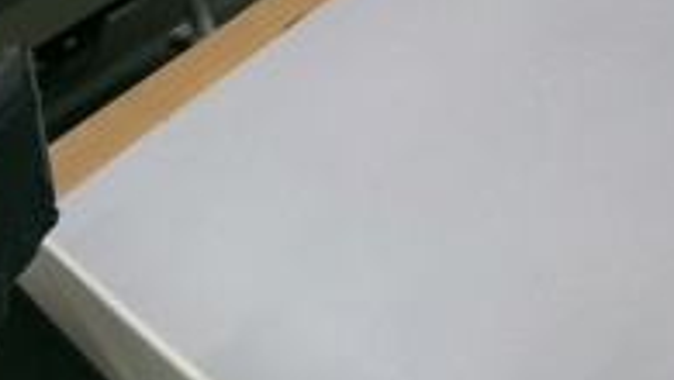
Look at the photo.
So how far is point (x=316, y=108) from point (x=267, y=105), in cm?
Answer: Just about 3 cm.
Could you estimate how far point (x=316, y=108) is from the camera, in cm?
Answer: 45 cm.
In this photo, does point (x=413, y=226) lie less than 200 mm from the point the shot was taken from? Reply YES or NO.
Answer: NO
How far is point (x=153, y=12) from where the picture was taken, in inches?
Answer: That's 90 in.
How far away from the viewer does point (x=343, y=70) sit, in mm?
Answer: Estimated at 480 mm.
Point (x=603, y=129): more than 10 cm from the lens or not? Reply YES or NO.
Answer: YES
